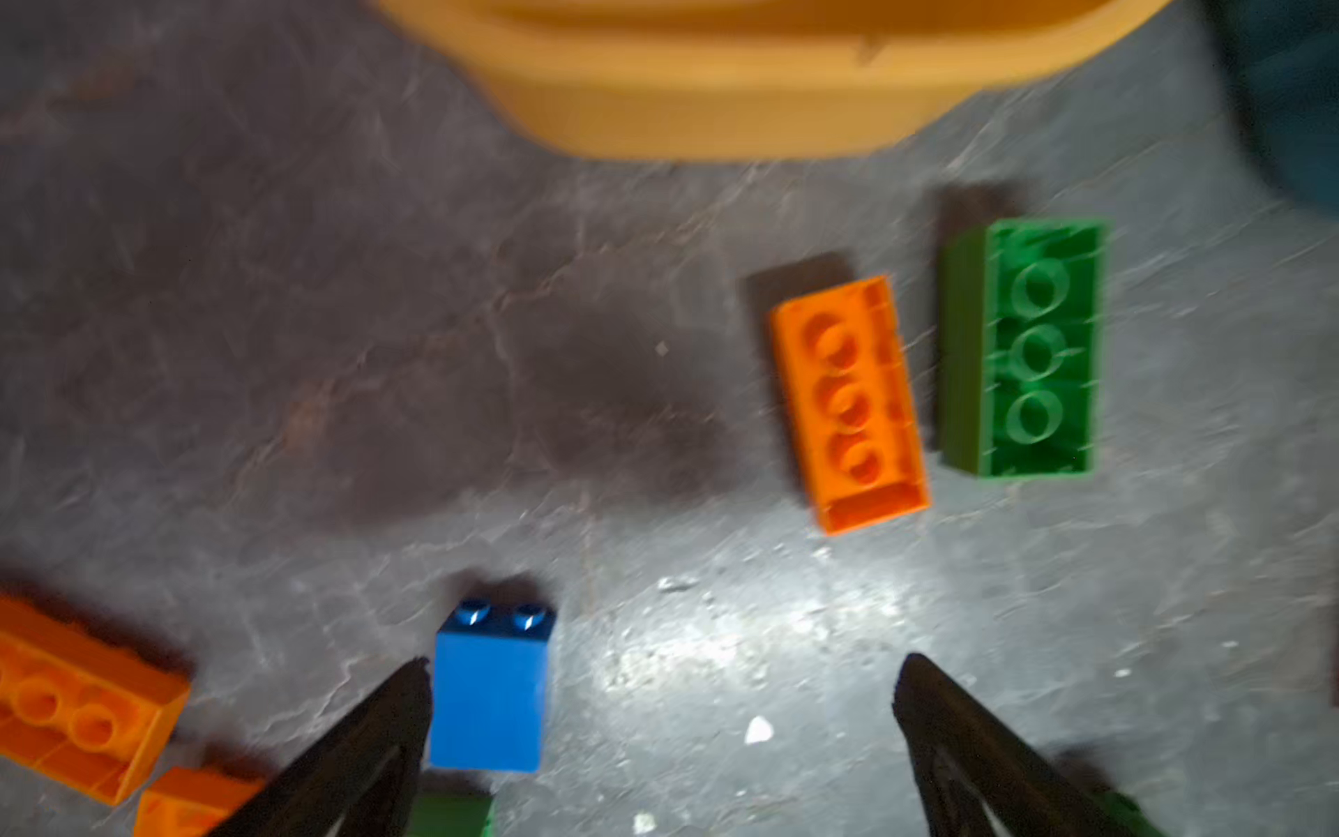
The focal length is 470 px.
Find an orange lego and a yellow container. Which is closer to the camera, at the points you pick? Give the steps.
Orange lego: pixel (834, 329), depth ≈ 13.4 cm
Yellow container: pixel (630, 79), depth ≈ 7.4 cm
Depths: 7.4 < 13.4
Answer: yellow container
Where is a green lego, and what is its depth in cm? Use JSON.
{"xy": [1020, 286], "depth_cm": 12.7}
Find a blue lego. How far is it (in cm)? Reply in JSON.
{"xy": [490, 669], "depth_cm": 13.4}
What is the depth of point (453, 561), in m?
0.146
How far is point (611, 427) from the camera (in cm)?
14.4
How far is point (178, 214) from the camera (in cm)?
13.3
